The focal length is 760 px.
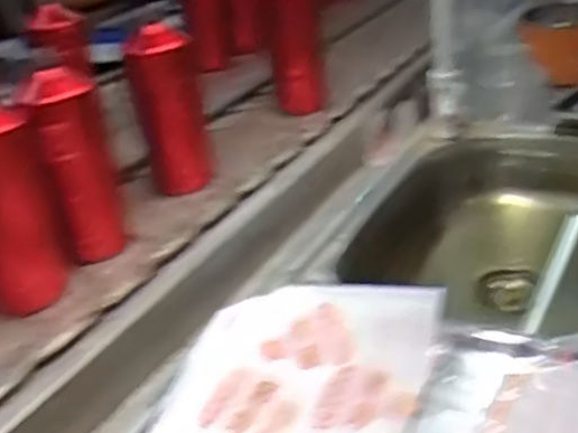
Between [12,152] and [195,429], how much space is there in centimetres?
29.6

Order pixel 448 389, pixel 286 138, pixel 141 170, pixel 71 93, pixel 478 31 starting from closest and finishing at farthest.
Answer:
1. pixel 448 389
2. pixel 71 93
3. pixel 141 170
4. pixel 286 138
5. pixel 478 31

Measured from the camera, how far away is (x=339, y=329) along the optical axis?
64.3 centimetres

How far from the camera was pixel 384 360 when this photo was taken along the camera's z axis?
605mm

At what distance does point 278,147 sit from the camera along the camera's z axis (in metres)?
1.01

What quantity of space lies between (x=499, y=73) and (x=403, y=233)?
266 mm

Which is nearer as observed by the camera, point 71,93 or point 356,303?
point 356,303

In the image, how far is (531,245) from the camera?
0.94 m

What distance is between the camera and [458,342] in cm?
60.7

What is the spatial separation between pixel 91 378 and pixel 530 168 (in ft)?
2.03

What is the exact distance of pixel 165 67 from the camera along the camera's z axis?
83.1 centimetres

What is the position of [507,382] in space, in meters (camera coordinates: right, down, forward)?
(0.163, 0.124, 0.563)

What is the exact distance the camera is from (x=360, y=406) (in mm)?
575

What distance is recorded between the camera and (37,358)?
65.6 centimetres

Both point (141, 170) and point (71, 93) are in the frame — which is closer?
point (71, 93)

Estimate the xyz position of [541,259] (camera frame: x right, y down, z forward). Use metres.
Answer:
(0.323, 0.055, 0.954)

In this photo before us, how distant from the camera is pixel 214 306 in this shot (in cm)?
79.1

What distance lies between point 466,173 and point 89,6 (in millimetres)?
1058

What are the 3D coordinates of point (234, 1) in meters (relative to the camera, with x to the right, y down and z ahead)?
(-0.095, -0.377, 1.312)

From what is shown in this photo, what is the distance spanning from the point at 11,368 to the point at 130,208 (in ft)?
0.78

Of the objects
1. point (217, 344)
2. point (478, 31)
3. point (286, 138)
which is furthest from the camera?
point (478, 31)

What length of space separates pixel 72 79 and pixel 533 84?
0.62 meters

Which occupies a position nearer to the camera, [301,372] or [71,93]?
[301,372]
